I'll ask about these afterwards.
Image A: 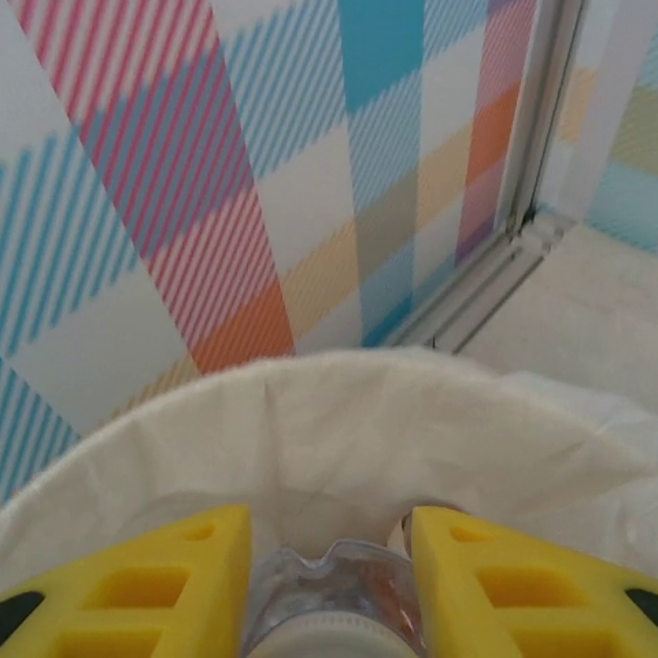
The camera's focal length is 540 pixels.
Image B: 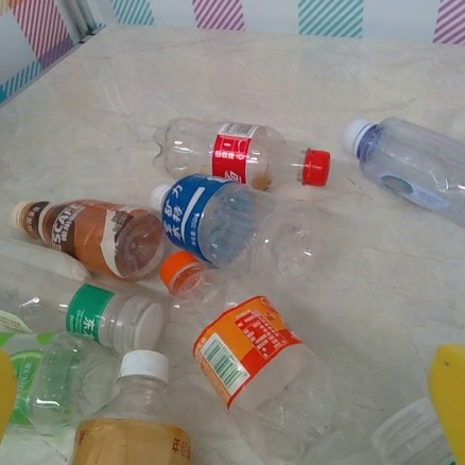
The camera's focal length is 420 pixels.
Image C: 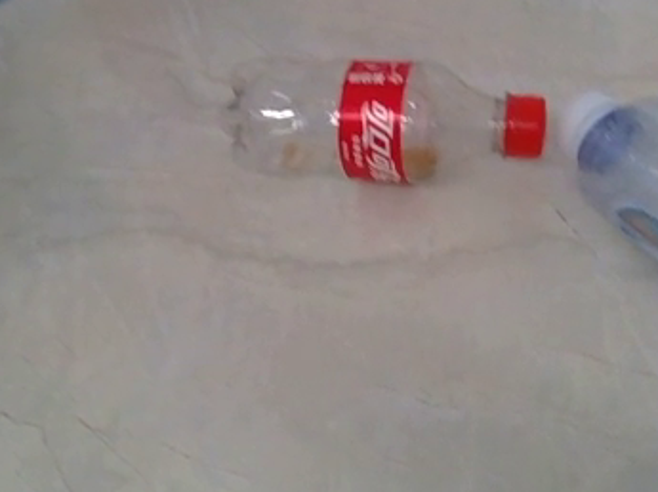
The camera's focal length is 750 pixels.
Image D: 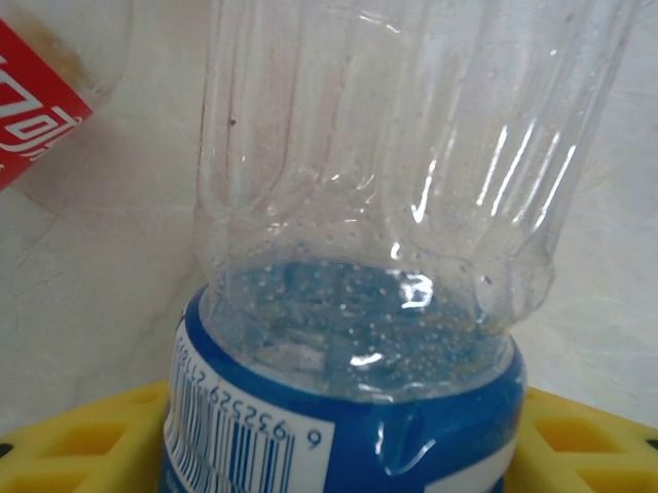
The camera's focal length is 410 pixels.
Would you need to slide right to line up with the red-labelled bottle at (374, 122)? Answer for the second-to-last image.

yes

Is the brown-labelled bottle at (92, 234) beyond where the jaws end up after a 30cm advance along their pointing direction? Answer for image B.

no

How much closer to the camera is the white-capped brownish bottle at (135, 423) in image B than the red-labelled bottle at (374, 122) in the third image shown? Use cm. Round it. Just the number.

14

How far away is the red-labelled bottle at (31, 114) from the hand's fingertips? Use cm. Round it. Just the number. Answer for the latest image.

8

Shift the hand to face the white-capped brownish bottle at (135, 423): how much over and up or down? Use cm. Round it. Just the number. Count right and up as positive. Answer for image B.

[-4, -12]

